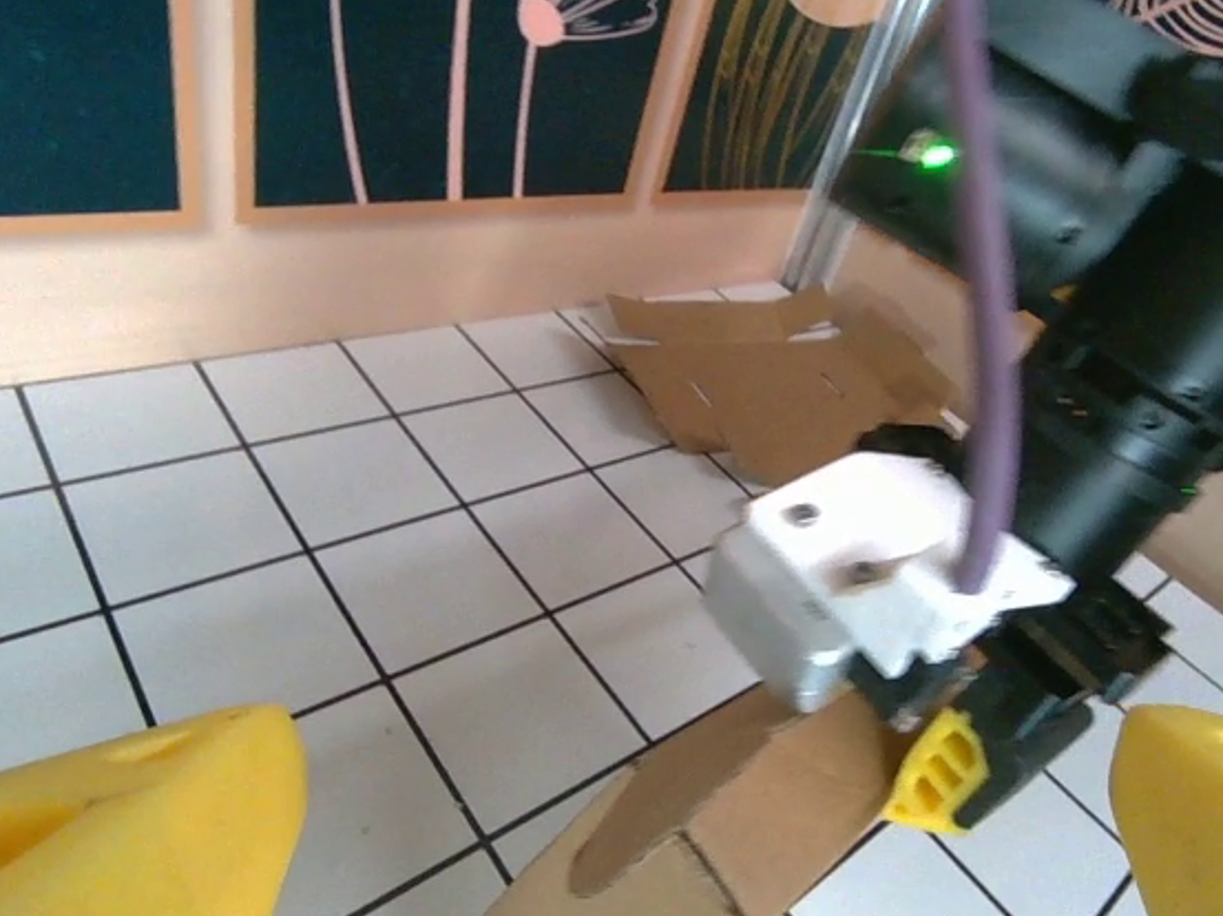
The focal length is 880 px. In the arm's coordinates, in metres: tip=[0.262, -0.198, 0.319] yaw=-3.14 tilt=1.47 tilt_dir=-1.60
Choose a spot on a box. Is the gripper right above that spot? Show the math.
Box: pixel (719, 835)
Where the gripper would land: below the image
Error right in the image: about 0.042 m
Error up in the image: about 0.072 m
Image right, in the arm's axes = (cos(yaw), sin(yaw)) = (cos(-3.14), sin(-3.14)) = (-1.000, -0.002)
Image up, in the arm's axes = (-sin(yaw), cos(yaw)) = (0.002, -1.000)
Move = error right * image right + error up * image up = 0.042 * (-1.000, -0.002) + 0.072 * (0.002, -1.000) = (-0.042, -0.072) m
New position = tip + move = (0.262, -0.198) + (-0.042, -0.072) = (0.220, -0.270) m
Distance to move = sqrt((-0.042)^2 + (-0.072)^2) = 0.083 m
Lined up (within 0.02 m)? 0.083 >= 0.02, so no
